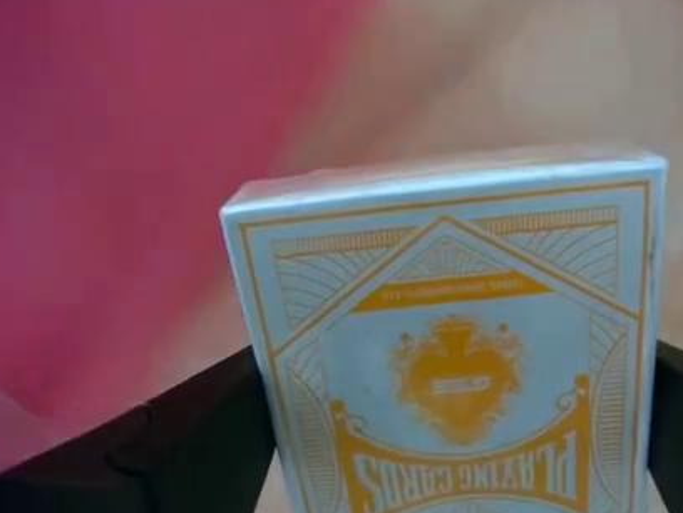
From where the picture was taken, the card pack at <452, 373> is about 8.6 centimeters away.
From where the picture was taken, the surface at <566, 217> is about 7.6 centimeters away.
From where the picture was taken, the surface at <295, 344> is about 8.7 centimeters away.
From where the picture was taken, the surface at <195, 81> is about 20.7 centimeters away.
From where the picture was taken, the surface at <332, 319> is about 8.5 centimeters away.
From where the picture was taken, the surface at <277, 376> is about 9.0 centimeters away.
